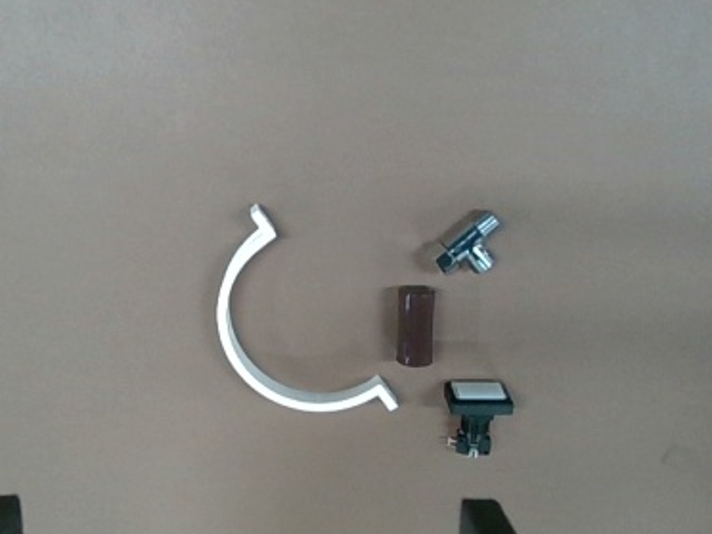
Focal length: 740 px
1. what is distance of pixel (536, 305) to the camera
A) 62.4 cm
B) 120.2 cm
C) 32.4 cm
D) 231.2 cm
A
2. For this image, is pixel (351, 83) less than 40 cm away from the camera?
A) Yes
B) No
B
3. Is pixel (594, 466) less than 39 cm from the camera?
A) No
B) Yes
A
4. For this image, determine the depth of pixel (104, 6).
A) 25.1 cm
B) 118.4 cm
C) 54.5 cm
D) 257.3 cm
C
5. Work out how far pixel (536, 305) is from pixel (31, 337).
A) 82.3 cm
B) 161.2 cm
C) 42.0 cm
C
6. Calculate the distance from pixel (104, 6) to pixel (563, 209).
A) 75.5 cm
B) 39.1 cm
B
7. What's the length of the vector from pixel (142, 437) to pixel (351, 83)?
A) 17.1 cm
B) 34.4 cm
C) 8.5 cm
D) 4.2 cm
B
